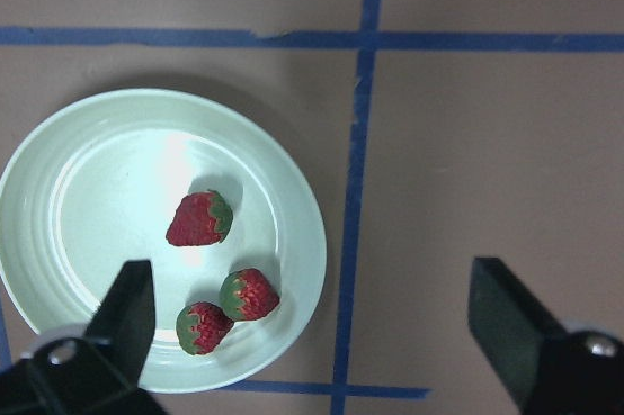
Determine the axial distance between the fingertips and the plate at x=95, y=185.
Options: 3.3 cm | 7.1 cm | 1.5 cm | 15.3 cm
15.3 cm
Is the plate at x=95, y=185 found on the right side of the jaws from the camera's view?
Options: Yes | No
No
